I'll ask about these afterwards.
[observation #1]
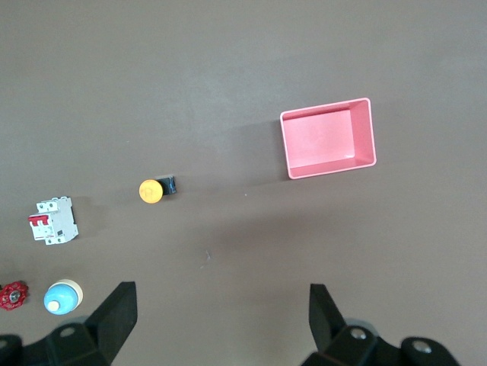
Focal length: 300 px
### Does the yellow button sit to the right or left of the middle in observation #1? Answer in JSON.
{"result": "left"}

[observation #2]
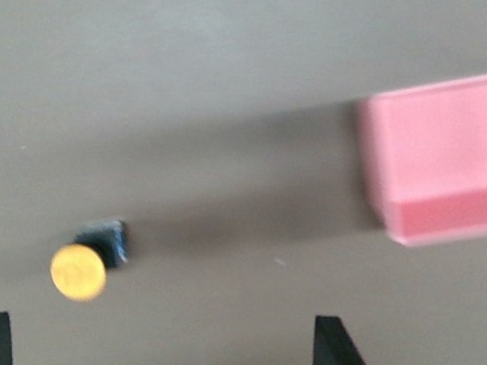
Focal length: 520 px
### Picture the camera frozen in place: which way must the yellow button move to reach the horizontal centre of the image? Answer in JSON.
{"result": "right"}

